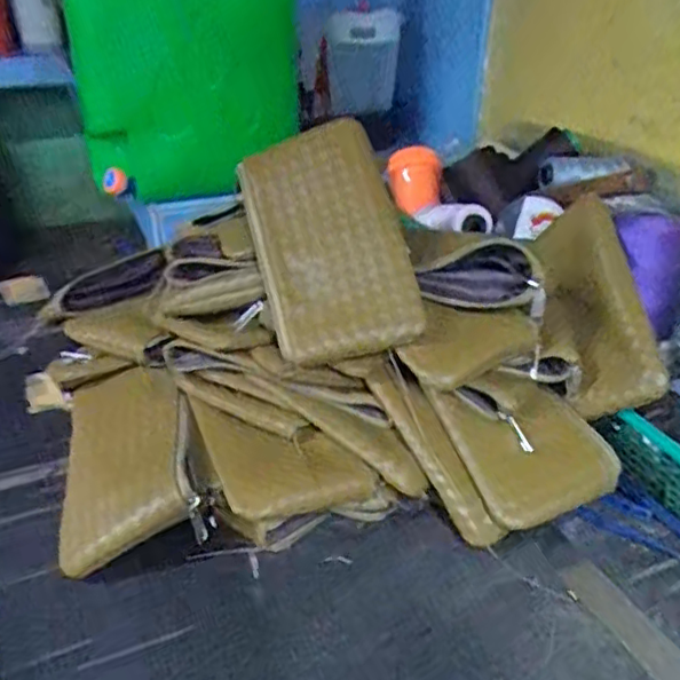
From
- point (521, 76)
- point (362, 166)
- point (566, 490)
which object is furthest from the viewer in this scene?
point (521, 76)

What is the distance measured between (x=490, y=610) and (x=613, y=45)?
940 millimetres

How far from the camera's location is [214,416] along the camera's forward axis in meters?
0.550

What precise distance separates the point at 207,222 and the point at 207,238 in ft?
0.106

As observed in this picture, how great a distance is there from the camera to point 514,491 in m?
0.514

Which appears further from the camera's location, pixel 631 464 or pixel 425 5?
pixel 425 5

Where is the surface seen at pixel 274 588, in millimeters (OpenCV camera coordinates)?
(-48, 180, 500)

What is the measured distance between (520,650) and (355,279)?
11.31 inches

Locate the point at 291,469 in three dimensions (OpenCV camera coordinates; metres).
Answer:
(-0.037, 0.098, 0.519)

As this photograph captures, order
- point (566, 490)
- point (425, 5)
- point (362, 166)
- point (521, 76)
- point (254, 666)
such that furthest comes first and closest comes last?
point (425, 5) > point (521, 76) > point (362, 166) > point (566, 490) > point (254, 666)

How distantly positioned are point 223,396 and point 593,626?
323mm

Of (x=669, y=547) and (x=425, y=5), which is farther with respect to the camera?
(x=425, y=5)

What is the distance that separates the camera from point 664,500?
573 mm

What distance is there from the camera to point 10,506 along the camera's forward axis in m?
0.564

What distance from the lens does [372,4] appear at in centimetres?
120.0

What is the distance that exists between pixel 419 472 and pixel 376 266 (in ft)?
0.536

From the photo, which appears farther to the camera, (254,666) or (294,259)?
(294,259)

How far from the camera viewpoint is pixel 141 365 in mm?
616

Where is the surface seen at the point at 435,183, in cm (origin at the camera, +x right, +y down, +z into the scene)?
(13.0, -21.3, 94.2)

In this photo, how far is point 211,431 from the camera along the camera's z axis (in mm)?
537

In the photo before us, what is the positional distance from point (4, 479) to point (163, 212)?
2.081 ft

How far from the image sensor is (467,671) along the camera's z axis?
0.444m

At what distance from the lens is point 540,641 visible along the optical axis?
18.33 inches
